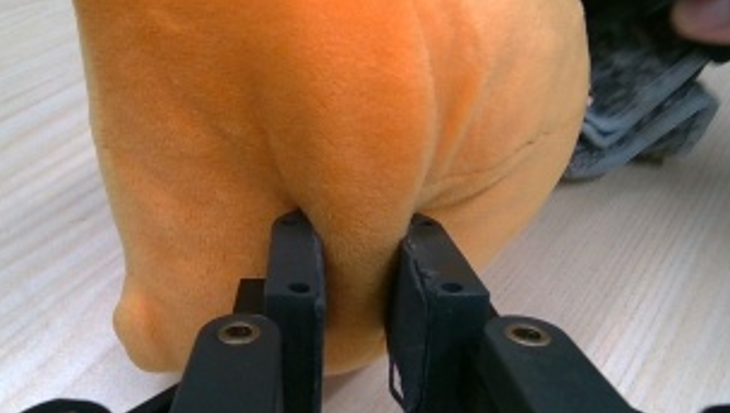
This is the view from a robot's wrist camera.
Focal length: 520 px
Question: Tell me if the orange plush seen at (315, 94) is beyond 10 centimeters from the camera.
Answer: no

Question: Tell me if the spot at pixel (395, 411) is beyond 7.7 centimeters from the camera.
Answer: yes

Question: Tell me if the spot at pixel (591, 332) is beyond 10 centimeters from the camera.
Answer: yes

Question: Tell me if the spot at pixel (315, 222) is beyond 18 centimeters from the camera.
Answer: no

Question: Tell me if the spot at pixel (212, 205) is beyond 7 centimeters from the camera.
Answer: yes

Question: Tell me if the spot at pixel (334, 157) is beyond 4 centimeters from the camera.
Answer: yes

